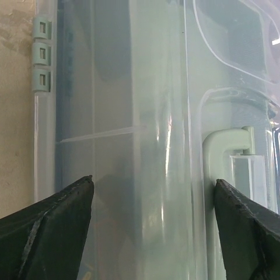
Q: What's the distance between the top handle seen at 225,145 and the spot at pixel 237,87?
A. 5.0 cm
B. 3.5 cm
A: A
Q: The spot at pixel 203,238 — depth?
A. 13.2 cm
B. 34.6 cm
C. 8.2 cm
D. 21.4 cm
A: A
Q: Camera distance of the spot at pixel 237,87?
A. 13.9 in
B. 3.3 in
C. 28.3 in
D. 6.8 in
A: D
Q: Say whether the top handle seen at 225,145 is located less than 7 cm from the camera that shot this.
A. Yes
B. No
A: B
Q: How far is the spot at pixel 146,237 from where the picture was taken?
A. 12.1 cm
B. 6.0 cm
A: A
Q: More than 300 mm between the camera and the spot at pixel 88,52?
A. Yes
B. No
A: B
